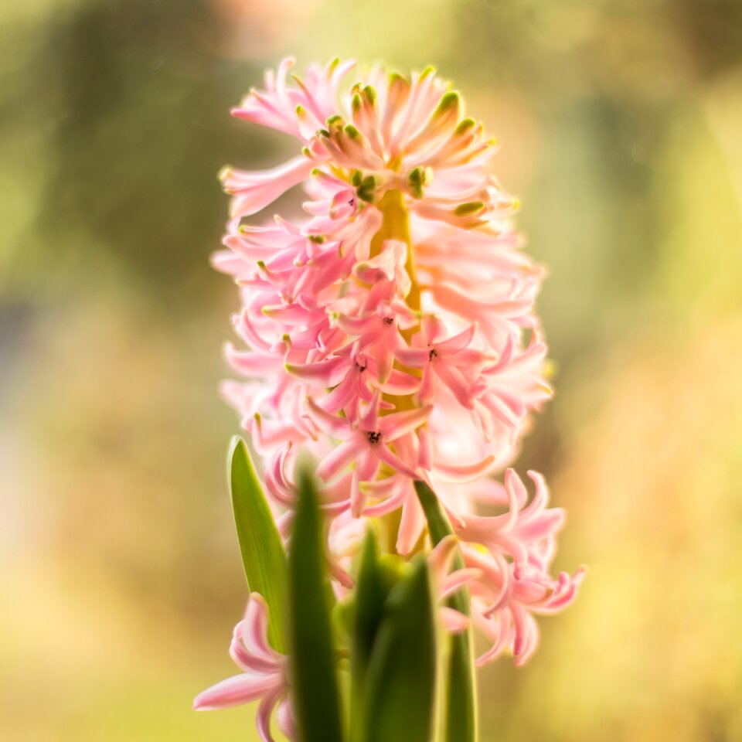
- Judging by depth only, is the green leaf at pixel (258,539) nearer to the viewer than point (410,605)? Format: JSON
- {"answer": false}
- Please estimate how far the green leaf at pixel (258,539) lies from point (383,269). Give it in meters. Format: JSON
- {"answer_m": 0.071}
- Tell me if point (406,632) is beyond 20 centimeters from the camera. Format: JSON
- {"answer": true}
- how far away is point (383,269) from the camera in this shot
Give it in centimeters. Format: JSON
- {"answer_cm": 28.2}
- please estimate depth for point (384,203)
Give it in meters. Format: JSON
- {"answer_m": 0.296}
